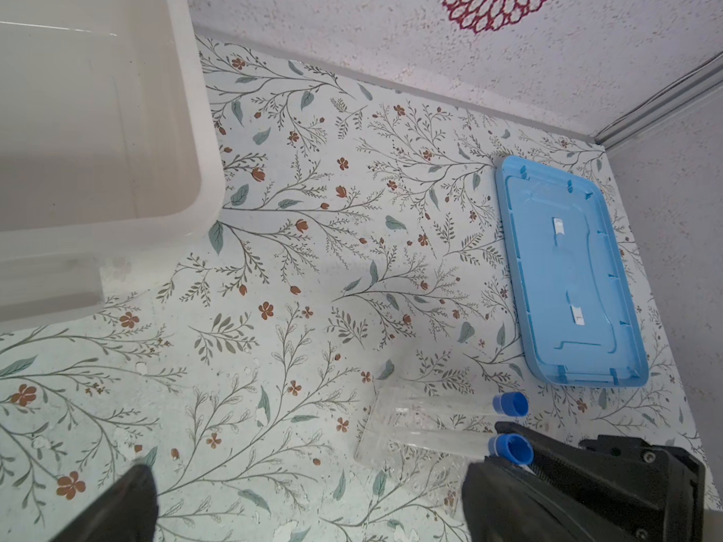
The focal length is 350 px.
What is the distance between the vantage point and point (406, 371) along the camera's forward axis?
0.414 metres

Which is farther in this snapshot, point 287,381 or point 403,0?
point 403,0

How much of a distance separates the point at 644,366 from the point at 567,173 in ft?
1.029

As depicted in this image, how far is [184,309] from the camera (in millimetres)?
318

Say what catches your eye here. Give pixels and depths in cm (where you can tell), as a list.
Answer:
- clear plastic rack [391,407]
- flat blue lid [571,277]: 60.5 cm

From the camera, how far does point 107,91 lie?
344mm

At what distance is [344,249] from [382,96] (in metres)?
0.249

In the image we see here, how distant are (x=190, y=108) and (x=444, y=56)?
0.493m

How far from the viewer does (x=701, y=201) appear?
0.707m

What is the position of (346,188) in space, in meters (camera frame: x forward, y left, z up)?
(0.454, 0.024, 0.098)

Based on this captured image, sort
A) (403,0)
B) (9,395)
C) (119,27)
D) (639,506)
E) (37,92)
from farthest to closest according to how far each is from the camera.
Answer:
1. (403,0)
2. (119,27)
3. (37,92)
4. (9,395)
5. (639,506)

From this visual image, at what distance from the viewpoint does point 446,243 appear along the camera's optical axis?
0.507 meters

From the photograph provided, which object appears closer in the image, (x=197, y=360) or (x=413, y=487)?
(x=197, y=360)

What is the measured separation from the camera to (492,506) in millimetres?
85

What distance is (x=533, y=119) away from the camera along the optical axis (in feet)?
2.406

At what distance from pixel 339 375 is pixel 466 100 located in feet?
1.694

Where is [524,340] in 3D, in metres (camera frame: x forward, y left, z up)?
(0.511, -0.218, -0.090)

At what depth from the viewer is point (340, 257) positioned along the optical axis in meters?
0.419
